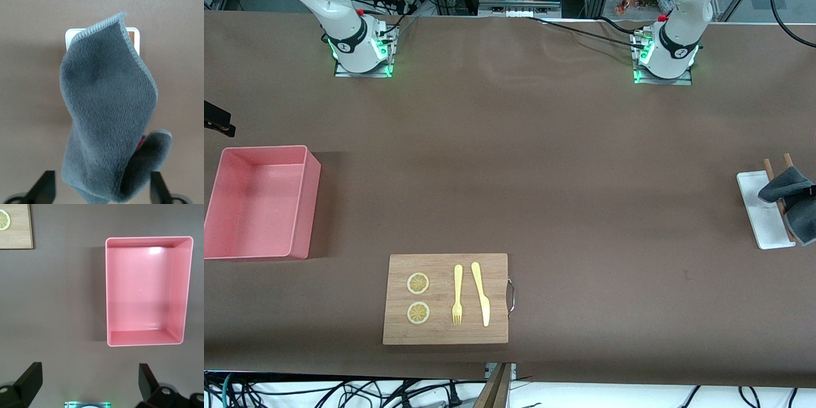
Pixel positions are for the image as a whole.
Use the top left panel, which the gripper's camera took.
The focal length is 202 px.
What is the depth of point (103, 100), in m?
0.17
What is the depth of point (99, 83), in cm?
17.2
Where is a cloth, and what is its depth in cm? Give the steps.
Pixel: (104, 110)
Edges: (79, 32), (130, 199)
Apparent size = sqrt((130 - 79)**2 + (199 - 32)**2) = 175 px
Actual size ~ 13.9 cm
Depth = focal length * actual size / apparent size = 202 * 13.9 / 175 = 16.0 cm
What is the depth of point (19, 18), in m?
0.27
